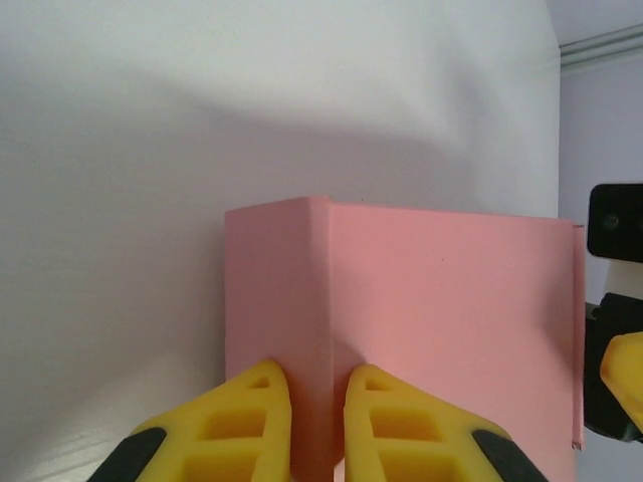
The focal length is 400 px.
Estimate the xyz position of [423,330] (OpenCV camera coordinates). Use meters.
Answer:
(0.030, 0.026, 0.113)

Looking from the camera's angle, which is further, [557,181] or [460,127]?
[557,181]

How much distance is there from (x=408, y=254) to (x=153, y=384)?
7.7cm

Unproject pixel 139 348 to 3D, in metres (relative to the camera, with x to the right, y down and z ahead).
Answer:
(-0.047, 0.028, 0.102)

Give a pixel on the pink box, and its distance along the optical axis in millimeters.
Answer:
[453,321], 124 millimeters

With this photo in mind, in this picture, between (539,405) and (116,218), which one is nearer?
(116,218)

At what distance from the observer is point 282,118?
146 millimetres

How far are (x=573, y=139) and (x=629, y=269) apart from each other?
2.026ft

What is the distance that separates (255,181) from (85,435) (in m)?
0.086

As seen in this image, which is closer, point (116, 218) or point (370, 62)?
point (116, 218)

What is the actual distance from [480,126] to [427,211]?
274mm

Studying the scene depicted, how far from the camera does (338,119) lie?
17.4cm

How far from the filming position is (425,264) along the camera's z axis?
11.3 centimetres

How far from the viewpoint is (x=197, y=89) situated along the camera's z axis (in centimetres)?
11.7

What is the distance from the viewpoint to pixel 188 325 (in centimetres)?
11.4

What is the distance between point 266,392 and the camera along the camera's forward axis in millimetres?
76

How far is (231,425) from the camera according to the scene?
2.82 inches

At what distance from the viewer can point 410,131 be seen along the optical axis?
0.765ft
